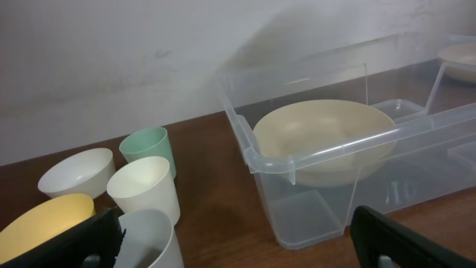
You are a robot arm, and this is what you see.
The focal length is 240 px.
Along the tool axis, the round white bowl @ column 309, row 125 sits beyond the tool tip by 319 mm.
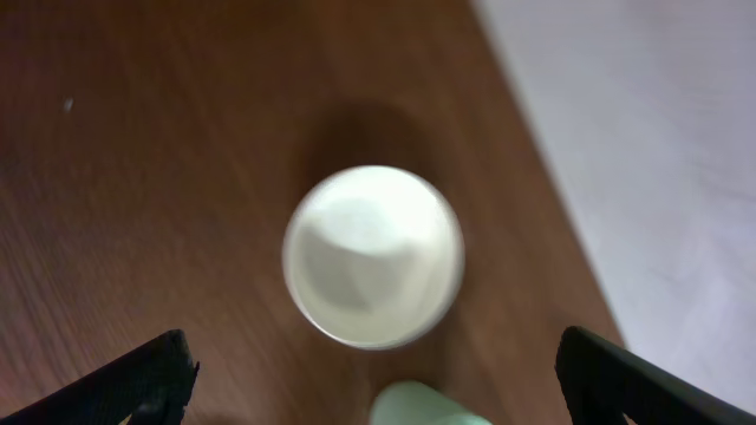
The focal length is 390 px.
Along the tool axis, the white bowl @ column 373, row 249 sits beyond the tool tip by 186 mm.
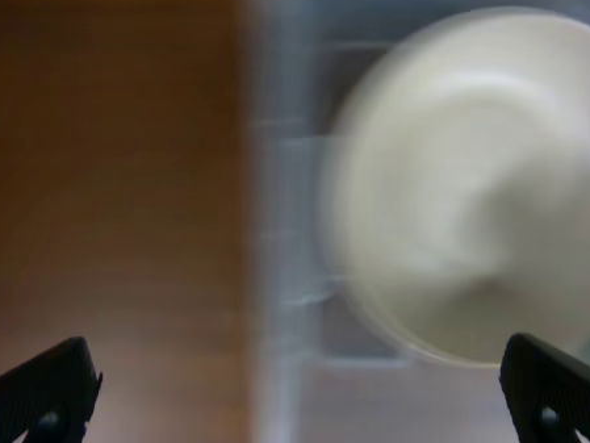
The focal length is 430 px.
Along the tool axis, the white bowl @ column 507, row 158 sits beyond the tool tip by 210 mm.
